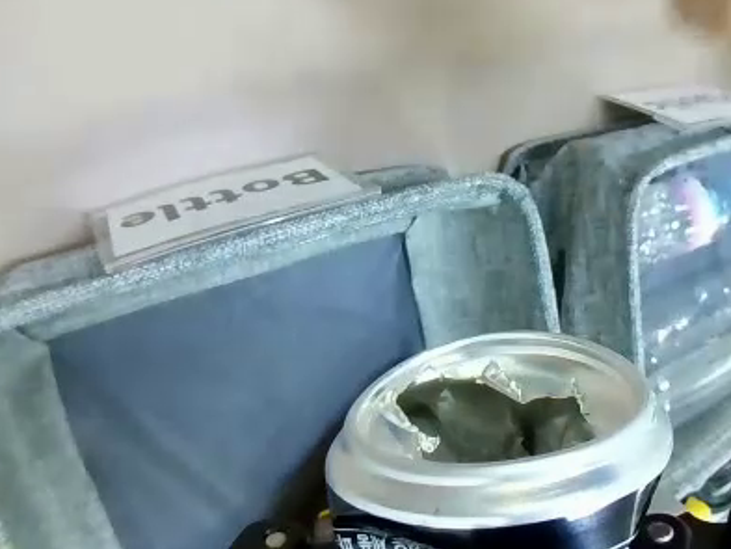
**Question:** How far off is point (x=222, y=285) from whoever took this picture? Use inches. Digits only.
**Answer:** 13.6

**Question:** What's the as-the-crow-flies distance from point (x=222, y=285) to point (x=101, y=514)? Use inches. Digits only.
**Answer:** 5.8

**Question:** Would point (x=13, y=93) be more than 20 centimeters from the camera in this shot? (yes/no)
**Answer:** yes

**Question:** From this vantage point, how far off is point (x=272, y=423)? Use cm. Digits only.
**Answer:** 37.7

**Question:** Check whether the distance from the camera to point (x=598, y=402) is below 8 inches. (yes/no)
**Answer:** yes

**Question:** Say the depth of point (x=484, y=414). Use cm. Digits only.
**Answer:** 11.3

